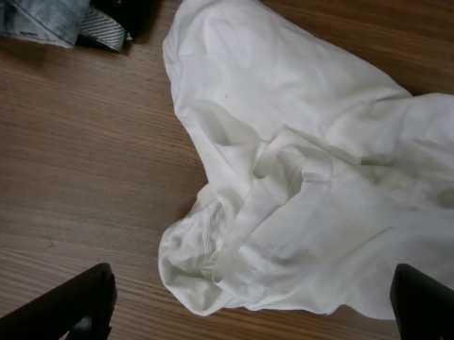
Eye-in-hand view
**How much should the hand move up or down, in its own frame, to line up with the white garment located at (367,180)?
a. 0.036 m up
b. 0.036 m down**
b. 0.036 m down

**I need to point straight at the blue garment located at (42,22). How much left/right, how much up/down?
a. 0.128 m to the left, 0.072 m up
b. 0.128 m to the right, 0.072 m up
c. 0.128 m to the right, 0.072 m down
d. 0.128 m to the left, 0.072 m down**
a. 0.128 m to the left, 0.072 m up

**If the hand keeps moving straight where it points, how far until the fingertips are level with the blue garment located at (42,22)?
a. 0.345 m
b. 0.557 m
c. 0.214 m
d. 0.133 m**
d. 0.133 m

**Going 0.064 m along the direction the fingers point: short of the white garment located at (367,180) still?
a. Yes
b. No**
a. Yes

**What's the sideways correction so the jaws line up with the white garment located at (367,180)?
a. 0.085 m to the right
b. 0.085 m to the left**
a. 0.085 m to the right

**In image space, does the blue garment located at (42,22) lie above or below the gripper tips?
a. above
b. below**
a. above

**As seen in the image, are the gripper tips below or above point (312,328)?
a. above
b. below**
a. above

